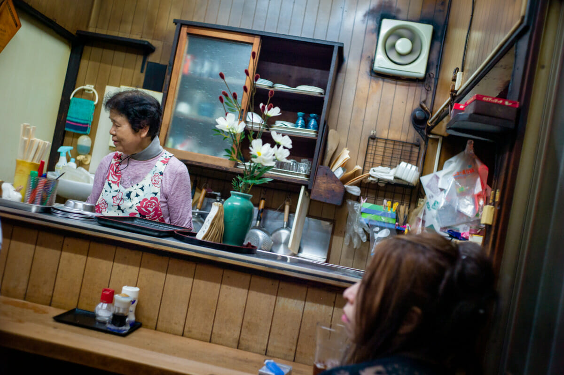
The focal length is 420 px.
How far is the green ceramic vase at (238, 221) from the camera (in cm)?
150.7
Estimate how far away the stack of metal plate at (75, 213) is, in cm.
155.3
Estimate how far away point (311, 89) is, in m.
3.004
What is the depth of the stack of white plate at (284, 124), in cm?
303.1
